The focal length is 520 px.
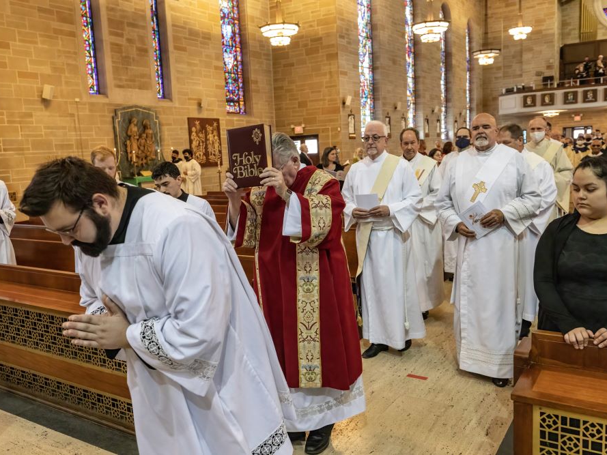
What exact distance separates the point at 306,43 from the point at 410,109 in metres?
6.46

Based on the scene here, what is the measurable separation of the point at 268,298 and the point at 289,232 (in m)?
0.49

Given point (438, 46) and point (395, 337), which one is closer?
point (395, 337)

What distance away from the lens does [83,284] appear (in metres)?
1.97

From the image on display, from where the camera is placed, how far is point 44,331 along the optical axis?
355 cm

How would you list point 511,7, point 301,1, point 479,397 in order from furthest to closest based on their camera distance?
point 511,7, point 301,1, point 479,397

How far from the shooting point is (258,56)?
14524mm

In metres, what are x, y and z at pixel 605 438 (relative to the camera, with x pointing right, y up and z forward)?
(1.12, -0.78, 1.95)

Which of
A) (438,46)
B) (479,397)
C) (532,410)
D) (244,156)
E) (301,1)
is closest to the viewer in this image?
(532,410)

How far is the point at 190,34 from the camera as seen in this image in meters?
12.4

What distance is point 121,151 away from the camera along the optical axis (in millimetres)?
10884

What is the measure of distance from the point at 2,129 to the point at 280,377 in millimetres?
8755

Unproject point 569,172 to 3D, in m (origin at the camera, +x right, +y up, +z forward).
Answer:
(3.20, 0.67, 6.30)

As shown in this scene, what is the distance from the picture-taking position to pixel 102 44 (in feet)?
34.2

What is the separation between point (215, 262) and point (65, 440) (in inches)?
90.5

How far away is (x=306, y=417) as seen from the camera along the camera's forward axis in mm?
2897

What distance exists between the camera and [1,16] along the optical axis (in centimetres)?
881

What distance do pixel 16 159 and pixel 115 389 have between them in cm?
742

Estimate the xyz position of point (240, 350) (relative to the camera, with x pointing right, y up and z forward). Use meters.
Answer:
(-0.22, -0.43, 1.83)

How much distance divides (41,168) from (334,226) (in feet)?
5.30

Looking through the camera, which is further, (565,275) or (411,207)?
(411,207)

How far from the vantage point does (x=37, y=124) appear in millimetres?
9432

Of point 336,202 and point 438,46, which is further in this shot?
point 438,46
